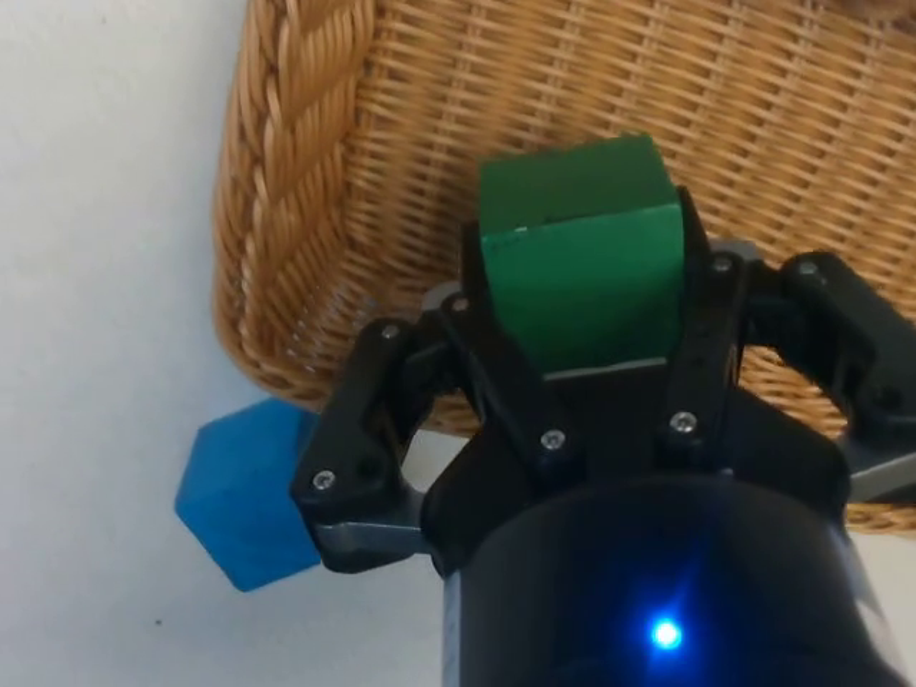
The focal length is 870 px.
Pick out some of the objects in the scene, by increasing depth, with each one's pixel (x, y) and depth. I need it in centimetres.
- brown wicker basket: [358, 132], 28.7 cm
- blue block: [234, 491], 31.3 cm

